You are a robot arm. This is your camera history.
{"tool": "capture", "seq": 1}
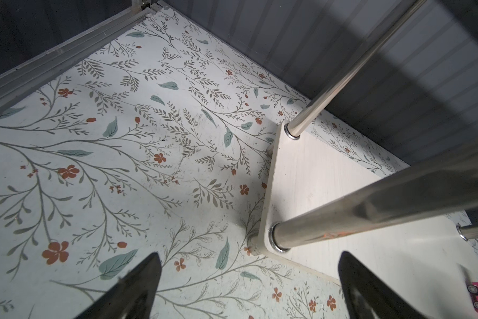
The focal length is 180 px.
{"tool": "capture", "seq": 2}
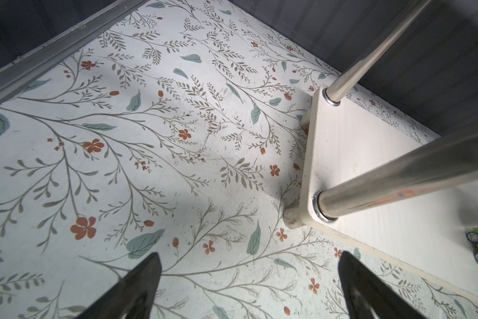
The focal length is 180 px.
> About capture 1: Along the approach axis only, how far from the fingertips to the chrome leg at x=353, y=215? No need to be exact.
1 inch.
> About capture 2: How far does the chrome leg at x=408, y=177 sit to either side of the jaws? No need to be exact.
Right by 4 inches.
